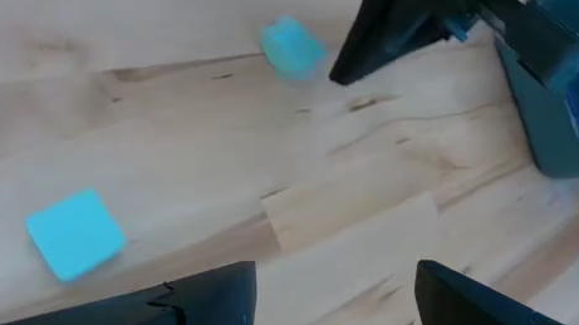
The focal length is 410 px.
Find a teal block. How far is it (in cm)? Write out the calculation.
Location: (75, 232)
Edges: (57, 204), (96, 265)
Apparent size = √((96 - 57)² + (265 - 204)²) = 72 px
Actual size ≈ 2.9 cm
Depth = focal length × actual size / apparent size = 410 × 2.9 / 72 = 16.5 cm
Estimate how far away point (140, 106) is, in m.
0.220
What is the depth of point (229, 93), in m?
0.250
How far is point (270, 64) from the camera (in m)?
0.271
